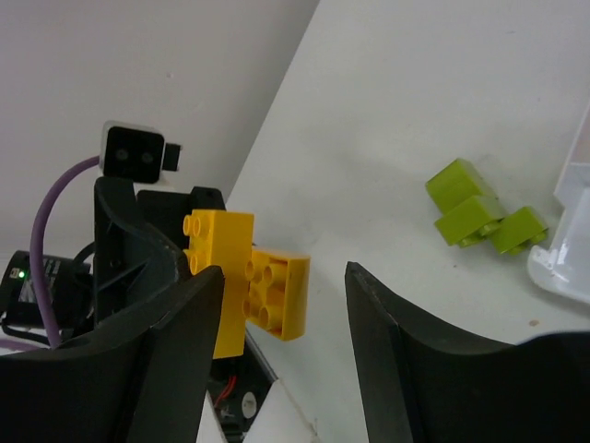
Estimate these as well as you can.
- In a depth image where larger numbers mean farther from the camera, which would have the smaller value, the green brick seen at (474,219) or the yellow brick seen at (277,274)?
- the yellow brick
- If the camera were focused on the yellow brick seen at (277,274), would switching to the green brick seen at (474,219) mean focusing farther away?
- yes
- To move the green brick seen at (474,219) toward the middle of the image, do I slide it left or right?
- left
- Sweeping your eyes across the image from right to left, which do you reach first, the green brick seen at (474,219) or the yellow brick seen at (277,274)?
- the green brick
